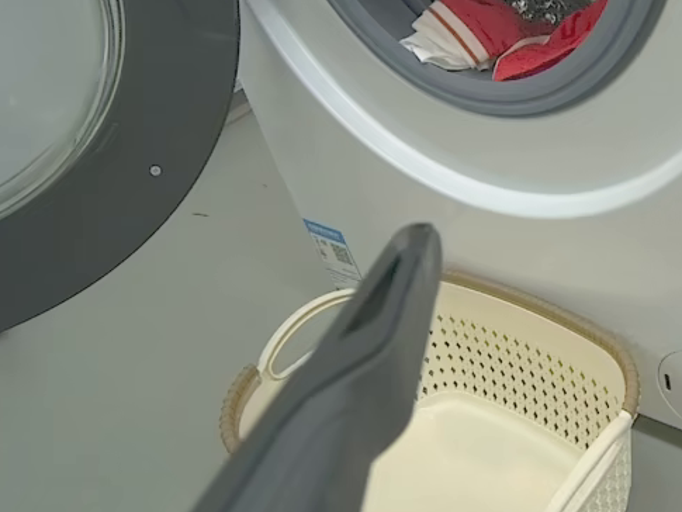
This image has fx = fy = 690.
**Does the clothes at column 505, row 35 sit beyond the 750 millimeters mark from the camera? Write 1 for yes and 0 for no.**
0

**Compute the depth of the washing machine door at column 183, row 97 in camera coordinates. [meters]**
0.597 meters

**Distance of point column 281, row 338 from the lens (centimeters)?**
62.3 centimeters

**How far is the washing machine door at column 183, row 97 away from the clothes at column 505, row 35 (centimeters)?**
25.4 centimeters

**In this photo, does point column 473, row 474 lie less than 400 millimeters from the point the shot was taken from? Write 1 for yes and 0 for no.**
0

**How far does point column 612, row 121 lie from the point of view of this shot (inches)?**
17.7 inches

